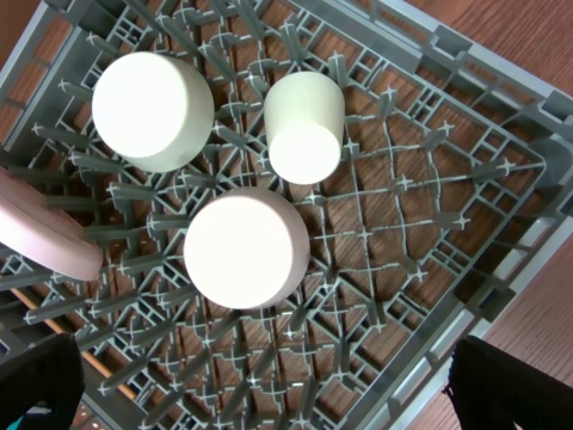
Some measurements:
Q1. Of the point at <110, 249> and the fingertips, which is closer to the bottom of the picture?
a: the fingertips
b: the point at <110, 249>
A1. a

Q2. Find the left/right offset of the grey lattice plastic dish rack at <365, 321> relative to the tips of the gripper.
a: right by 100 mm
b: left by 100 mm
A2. a

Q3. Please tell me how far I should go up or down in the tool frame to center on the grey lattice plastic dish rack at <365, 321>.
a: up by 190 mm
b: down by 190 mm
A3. b

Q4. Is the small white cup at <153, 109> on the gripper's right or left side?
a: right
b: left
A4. b

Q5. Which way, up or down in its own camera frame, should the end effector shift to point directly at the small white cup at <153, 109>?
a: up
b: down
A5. a

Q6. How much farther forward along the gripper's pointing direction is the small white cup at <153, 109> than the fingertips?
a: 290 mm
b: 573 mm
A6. a

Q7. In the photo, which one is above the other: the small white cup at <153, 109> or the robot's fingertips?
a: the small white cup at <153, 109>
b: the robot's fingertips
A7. a

